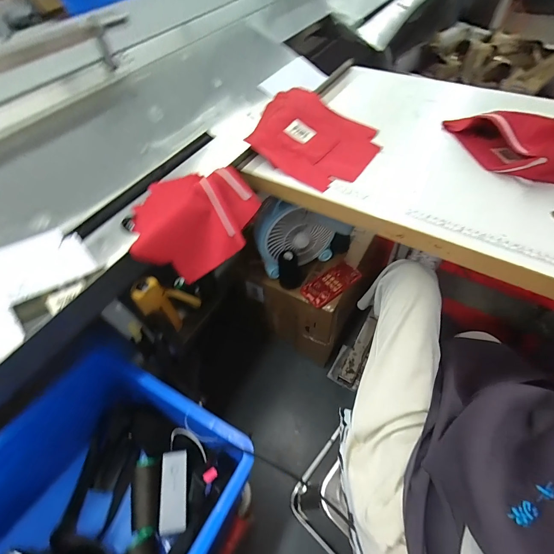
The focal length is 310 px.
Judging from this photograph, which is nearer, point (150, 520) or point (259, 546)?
point (150, 520)

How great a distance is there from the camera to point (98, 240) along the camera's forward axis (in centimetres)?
53.6

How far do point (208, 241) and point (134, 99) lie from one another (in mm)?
464

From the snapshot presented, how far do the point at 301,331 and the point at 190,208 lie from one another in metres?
0.607

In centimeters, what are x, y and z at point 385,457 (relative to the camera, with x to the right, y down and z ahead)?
(14.4, 23.9, 40.5)

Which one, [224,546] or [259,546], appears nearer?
[224,546]

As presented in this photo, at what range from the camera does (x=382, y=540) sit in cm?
35.6

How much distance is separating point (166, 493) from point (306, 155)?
2.192 feet

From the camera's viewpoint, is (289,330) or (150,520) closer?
(150,520)

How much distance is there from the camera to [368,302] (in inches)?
33.54

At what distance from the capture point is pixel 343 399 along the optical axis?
1.016 meters

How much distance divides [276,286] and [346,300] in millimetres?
198

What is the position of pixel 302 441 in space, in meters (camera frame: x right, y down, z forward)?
(0.080, 0.508, 0.943)

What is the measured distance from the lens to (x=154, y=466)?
0.595 meters

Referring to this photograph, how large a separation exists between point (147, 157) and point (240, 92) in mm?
366

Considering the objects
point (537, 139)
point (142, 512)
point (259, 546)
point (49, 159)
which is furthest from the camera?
point (259, 546)

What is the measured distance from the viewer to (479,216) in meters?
1.010

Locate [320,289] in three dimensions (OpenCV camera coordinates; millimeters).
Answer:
(117, 32, 814)

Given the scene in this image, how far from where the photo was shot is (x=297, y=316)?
2.997 ft

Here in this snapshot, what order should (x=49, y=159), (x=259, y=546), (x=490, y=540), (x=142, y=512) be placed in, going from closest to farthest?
1. (x=490, y=540)
2. (x=142, y=512)
3. (x=49, y=159)
4. (x=259, y=546)

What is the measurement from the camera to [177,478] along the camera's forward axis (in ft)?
1.883

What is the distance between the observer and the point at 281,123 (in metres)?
0.588

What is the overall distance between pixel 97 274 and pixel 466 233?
1.919 ft
